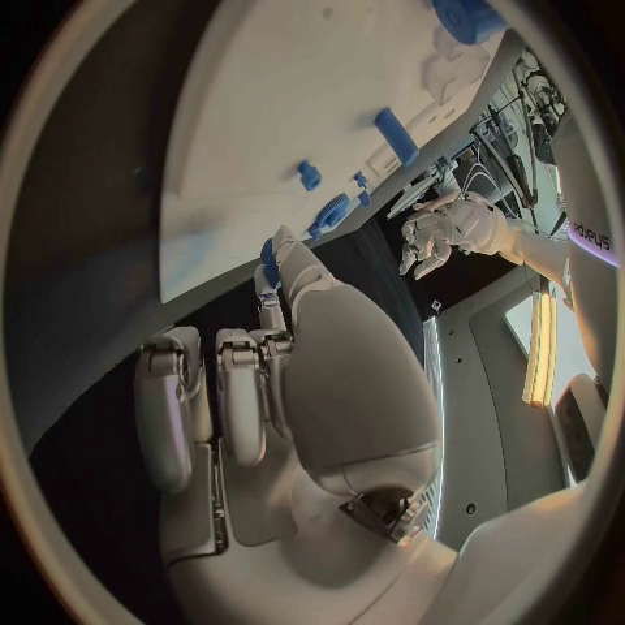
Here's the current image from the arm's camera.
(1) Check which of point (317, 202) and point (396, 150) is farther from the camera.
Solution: point (317, 202)
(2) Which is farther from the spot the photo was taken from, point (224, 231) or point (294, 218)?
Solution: point (294, 218)
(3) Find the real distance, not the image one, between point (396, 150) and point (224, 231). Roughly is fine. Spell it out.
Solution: fourteen centimetres
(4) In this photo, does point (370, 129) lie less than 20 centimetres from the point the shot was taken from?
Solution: yes
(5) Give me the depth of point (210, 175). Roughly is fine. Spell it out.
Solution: six centimetres
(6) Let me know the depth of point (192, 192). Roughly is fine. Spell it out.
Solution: six centimetres
